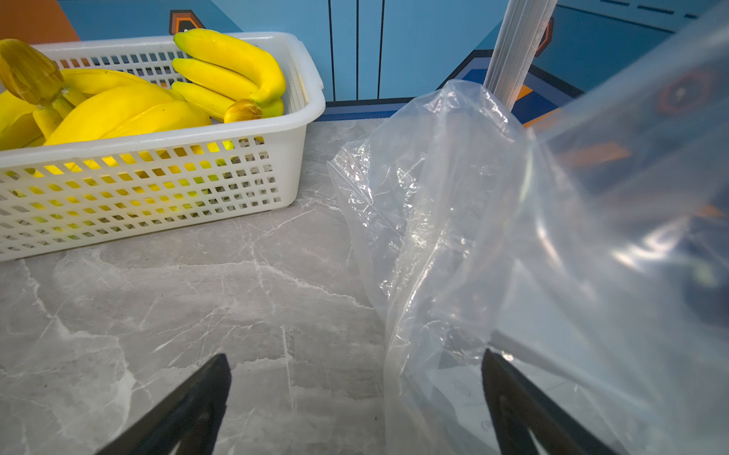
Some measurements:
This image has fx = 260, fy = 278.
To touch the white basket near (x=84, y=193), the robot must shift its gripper 19.7 centimeters left, 2.3 centimeters up and 10.8 centimeters forward.
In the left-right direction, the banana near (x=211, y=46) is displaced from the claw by 17.7 centimeters left.
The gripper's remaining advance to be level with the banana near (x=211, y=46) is 29.5 centimeters.
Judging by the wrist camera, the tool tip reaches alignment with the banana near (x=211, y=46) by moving up.
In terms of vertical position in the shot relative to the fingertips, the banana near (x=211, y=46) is further up.
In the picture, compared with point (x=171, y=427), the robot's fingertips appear higher.
